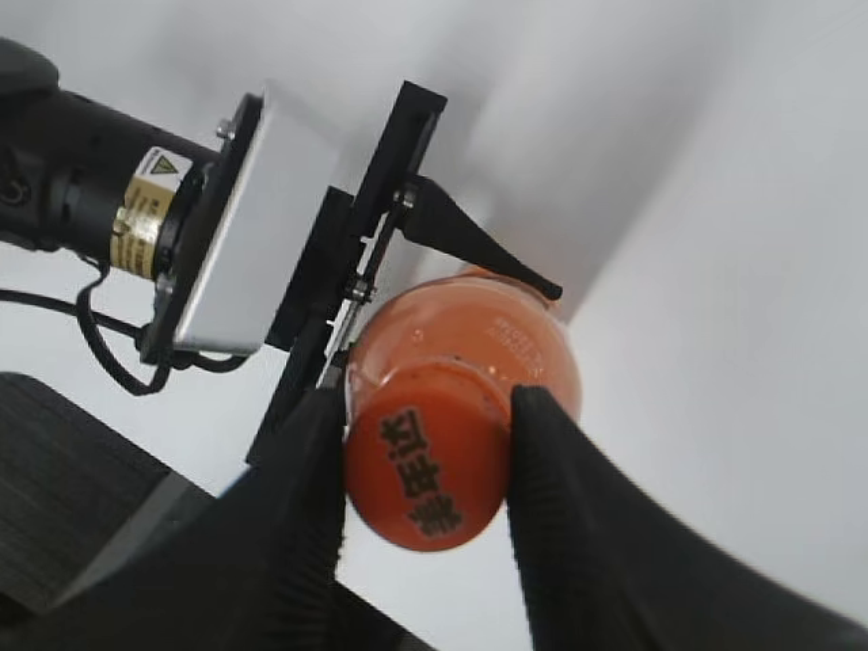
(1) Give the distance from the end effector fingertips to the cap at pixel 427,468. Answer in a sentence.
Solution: The straight-line distance between the gripper tips and the cap at pixel 427,468 is 1.0 cm.
